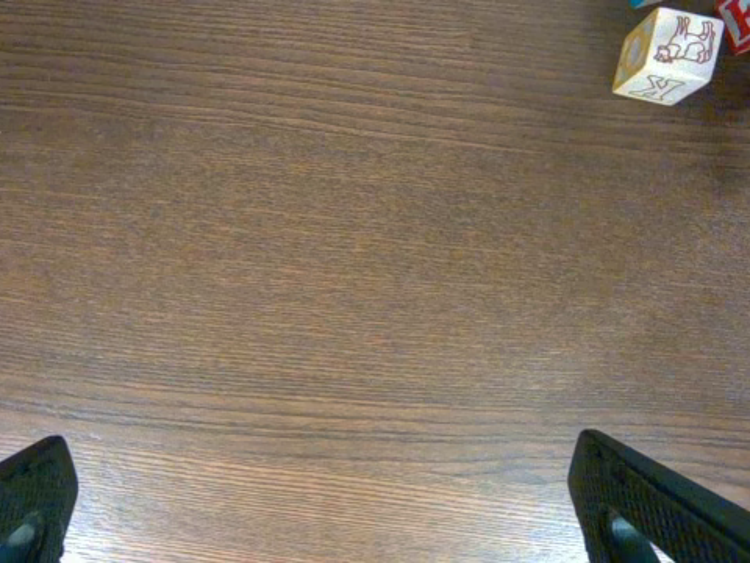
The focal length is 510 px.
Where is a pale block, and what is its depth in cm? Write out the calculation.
Position in the image: (666, 64)
Opposite edges: (623, 46), (715, 68)
Apparent size = sqrt((715 - 623)^2 + (68 - 46)^2) = 95 px
True size ≈ 4.3 cm
Depth = focal length * true size / apparent size = 510 * 4.3 / 95 = 23.1 cm
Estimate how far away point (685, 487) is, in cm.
7.3
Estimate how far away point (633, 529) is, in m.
0.077
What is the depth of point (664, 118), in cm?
26.2
